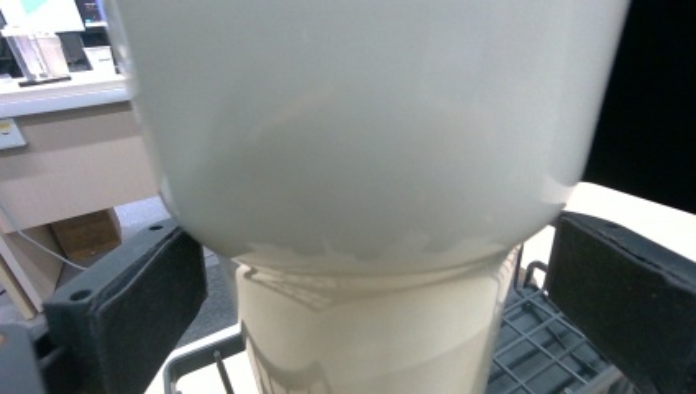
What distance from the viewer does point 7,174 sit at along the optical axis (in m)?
1.06

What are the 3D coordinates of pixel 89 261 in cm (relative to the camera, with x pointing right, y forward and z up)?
(-110.9, 151.7, -27.7)

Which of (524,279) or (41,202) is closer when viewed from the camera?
(524,279)

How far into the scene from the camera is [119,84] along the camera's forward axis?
3.637 ft

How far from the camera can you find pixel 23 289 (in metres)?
1.19

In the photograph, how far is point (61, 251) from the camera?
1473 millimetres

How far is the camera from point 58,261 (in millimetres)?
1416

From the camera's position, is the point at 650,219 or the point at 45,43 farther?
the point at 45,43

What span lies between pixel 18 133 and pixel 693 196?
1.61 m

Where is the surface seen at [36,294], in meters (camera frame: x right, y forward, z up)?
(-1.071, 1.218, -0.335)

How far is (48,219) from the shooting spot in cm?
115.9

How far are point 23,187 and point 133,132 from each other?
35.5 cm

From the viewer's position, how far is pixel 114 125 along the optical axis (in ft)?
3.73

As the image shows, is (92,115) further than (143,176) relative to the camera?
No

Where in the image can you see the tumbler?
(361,164)

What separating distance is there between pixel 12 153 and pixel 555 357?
140.4 cm

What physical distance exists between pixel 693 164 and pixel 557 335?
24.75 inches

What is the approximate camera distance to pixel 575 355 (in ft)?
0.71
